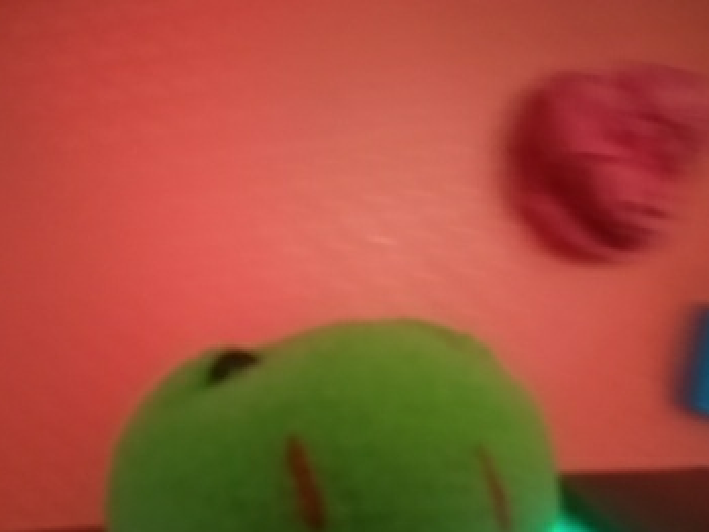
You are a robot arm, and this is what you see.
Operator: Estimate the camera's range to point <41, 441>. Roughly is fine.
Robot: 18 centimetres, roughly.
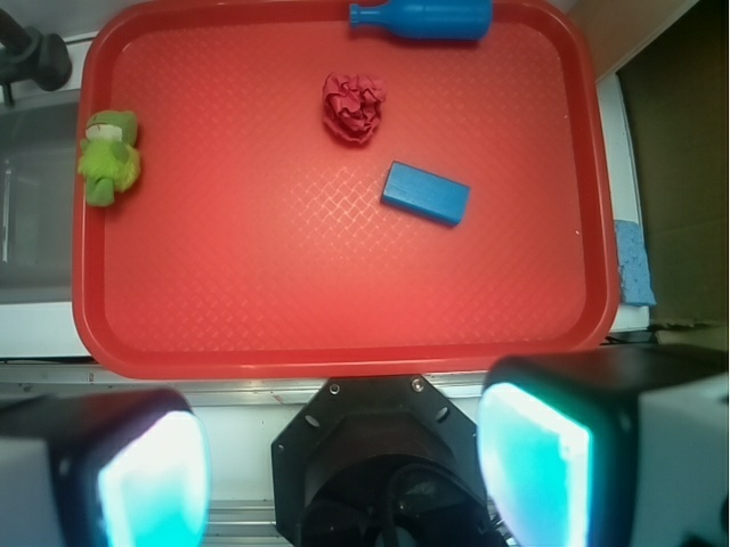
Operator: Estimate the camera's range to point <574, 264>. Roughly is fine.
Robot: 29 centimetres, roughly.
